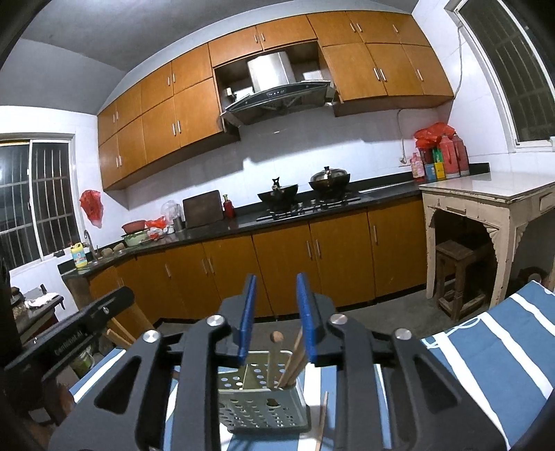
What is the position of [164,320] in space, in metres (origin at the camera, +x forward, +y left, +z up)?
(1.752, 1.114, -0.939)

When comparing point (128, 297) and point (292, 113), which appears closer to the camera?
point (128, 297)

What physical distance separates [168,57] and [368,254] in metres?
2.510

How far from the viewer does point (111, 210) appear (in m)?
1.945

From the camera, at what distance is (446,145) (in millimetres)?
1213

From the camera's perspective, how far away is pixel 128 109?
1.575m

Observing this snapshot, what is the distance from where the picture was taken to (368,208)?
1.253 meters

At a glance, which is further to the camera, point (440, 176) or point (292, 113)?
point (292, 113)

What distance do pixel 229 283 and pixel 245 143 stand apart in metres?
1.225

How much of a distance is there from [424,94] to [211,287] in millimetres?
2304

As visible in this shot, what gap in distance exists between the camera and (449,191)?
0.789 m

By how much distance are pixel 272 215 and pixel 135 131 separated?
1610 mm

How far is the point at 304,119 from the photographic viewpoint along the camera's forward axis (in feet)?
5.683

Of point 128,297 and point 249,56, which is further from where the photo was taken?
point 249,56

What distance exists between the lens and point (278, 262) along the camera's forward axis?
4.625ft

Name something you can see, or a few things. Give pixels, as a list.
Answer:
- round-ended wooden handle (274, 357)

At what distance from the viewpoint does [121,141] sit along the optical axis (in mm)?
1657

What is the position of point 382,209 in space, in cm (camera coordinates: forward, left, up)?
(123.5, -66.2, 10.2)
